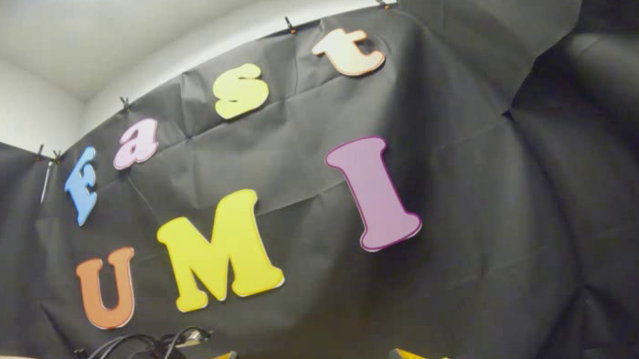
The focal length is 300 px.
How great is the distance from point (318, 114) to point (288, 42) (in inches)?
19.12

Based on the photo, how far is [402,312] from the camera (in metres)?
0.575

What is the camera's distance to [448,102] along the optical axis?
0.712 meters

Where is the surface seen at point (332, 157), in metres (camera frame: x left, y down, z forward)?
(-0.033, -0.065, 0.748)

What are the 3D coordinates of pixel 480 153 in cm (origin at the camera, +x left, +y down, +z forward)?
(-38.4, -8.6, 62.6)

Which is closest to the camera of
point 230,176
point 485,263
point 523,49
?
point 523,49

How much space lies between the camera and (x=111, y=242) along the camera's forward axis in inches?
30.00

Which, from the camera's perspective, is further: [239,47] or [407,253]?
[239,47]

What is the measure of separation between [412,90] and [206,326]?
2.986 ft

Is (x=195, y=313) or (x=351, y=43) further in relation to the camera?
(x=351, y=43)

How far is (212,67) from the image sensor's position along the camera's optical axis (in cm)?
107.2

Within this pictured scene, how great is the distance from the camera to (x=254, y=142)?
85.4 centimetres

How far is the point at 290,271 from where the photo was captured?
0.653 m

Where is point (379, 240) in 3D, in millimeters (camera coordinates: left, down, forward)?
(-136, 153, 630)

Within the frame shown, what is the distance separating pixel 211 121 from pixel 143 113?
401 millimetres

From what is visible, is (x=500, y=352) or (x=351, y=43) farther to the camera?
(x=351, y=43)

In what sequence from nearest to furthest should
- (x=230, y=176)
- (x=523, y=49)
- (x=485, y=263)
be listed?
(x=523, y=49), (x=485, y=263), (x=230, y=176)

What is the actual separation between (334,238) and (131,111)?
1095 mm

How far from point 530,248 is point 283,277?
588mm

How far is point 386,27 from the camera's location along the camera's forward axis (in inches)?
36.22

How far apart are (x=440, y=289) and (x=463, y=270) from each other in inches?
2.92

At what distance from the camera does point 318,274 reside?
24.70 inches

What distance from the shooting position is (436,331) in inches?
21.66
